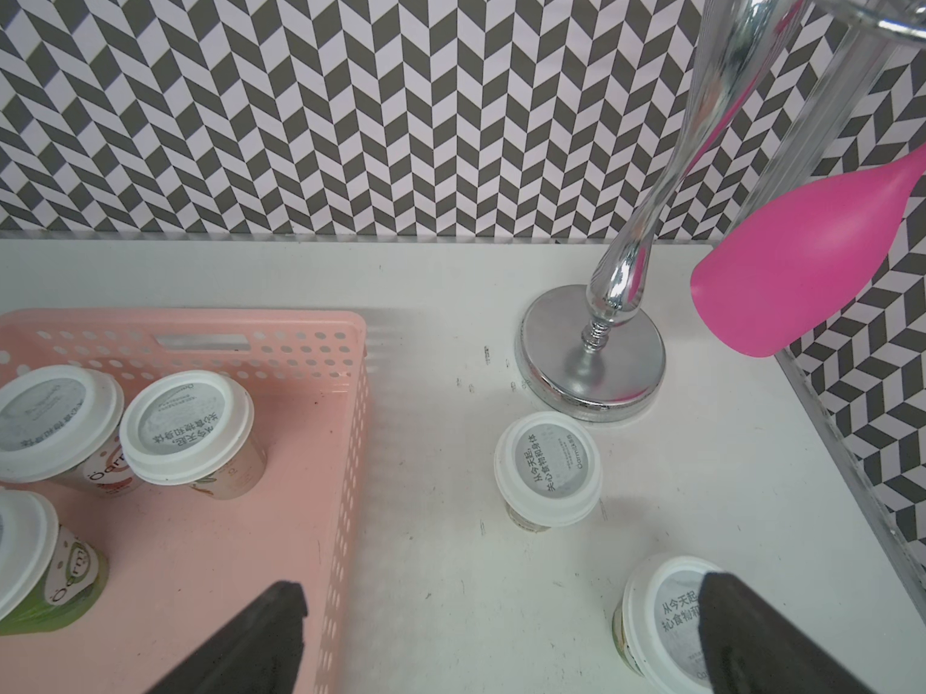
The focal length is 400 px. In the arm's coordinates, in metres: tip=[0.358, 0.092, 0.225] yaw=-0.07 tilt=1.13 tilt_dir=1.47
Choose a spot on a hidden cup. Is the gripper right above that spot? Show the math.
Hidden cup: pixel (661, 608)
Spot straight below the gripper: (458, 660)
Error right in the image: about 0.113 m
Error up in the image: about 0.021 m
Image right, in the arm's axes = (cos(yaw), sin(yaw)) = (cos(-0.07), sin(-0.07)) = (0.998, -0.070)
Image up, in the arm's axes = (-sin(yaw), cos(yaw)) = (0.070, 0.998)
Move = error right * image right + error up * image up = 0.113 * (0.998, -0.070) + 0.021 * (0.070, 0.998) = (0.114, 0.013) m
Goal = tip + move = (0.358, 0.092) + (0.114, 0.013) = (0.472, 0.105) m
Length of the move = sqrt(0.114^2 + 0.013^2) = 0.115 m
Lined up (within 0.02 m)? 0.115 >= 0.02, so no
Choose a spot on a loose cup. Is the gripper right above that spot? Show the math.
Loose cup: pixel (547, 465)
Spot straight below the gripper: (458, 660)
Error right in the image: about 0.054 m
Error up in the image: about 0.097 m
Image right, in the arm's axes = (cos(yaw), sin(yaw)) = (cos(-0.07), sin(-0.07)) = (0.998, -0.070)
Image up, in the arm's axes = (-sin(yaw), cos(yaw)) = (0.070, 0.998)
Move = error right * image right + error up * image up = 0.054 * (0.998, -0.070) + 0.097 * (0.070, 0.998) = (0.061, 0.093) m
Goal = tip + move = (0.358, 0.092) + (0.061, 0.093) = (0.419, 0.185) m
Length of the move = sqrt(0.061^2 + 0.093^2) = 0.111 m
Lined up (within 0.02 m)? 0.111 >= 0.02, so no
